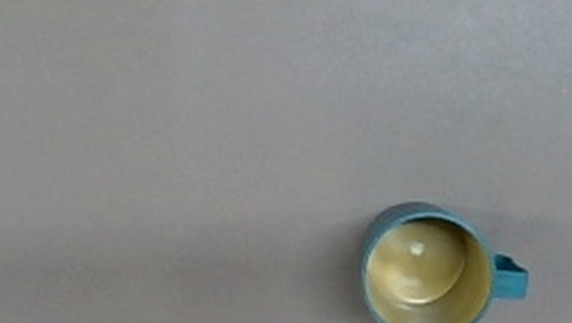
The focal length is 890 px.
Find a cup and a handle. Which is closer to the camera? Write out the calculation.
Cup: at (435, 276), depth ≈ 63.7 cm
Handle: at (511, 280), depth ≈ 56.8 cm
Comparison: 56.8 < 63.7
Closer: handle
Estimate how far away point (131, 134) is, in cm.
62.6
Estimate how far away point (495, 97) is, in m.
0.618
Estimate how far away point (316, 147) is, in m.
0.626
